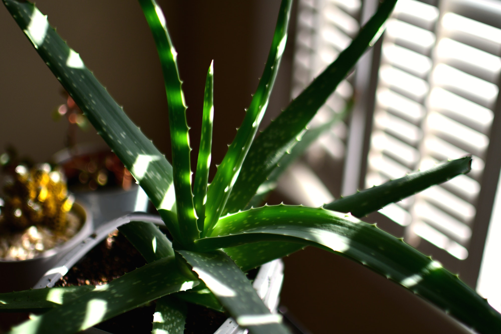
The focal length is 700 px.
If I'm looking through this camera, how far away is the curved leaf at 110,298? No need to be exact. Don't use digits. Thirty-nine centimetres
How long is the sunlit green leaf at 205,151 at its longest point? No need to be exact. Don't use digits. Ten centimetres
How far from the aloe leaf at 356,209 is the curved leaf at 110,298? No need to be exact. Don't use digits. Fifteen centimetres
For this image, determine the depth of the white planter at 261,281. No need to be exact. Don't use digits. Forty-five centimetres
